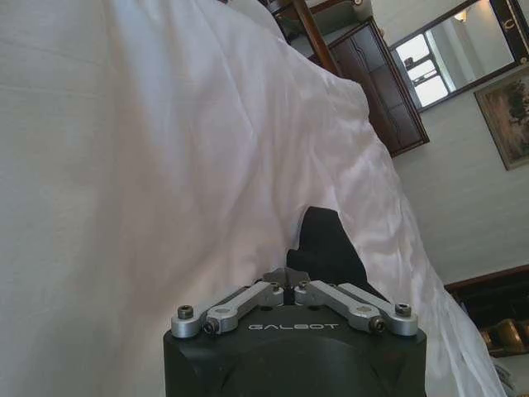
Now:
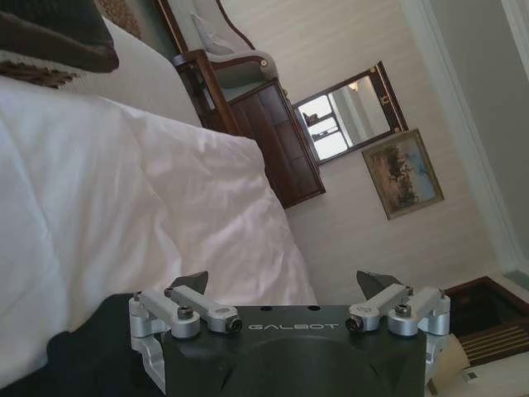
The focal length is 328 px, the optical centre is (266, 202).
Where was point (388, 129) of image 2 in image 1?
[510, 61]
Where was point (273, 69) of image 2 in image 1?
[368, 7]
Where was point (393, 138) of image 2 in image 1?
[517, 71]
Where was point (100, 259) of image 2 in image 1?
[283, 170]
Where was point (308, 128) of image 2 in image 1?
[407, 72]
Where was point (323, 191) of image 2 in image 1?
[427, 140]
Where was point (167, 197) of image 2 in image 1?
[313, 124]
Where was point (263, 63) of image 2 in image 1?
[357, 1]
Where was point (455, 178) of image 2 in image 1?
out of view
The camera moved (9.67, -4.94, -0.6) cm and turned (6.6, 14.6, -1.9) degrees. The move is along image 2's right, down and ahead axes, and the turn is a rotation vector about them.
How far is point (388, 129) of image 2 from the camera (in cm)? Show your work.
Same point in image 1: (510, 61)
Lens distortion: small
Without the rotation = (510, 61) rotated by (-6.6, -14.6, 1.9) degrees = (396, 125)
Disparity in x = 396 - 388 = 8 px, too small to triangulate
Depth by eye ≈ 329.0 cm
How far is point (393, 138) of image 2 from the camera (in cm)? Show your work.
Same point in image 1: (517, 71)
Lens distortion: small
Without the rotation = (517, 71) rotated by (-6.6, -14.6, 1.9) degrees = (401, 133)
Disparity in x = 401 - 393 = 8 px, too small to triangulate
Depth by eye ≈ 331.7 cm
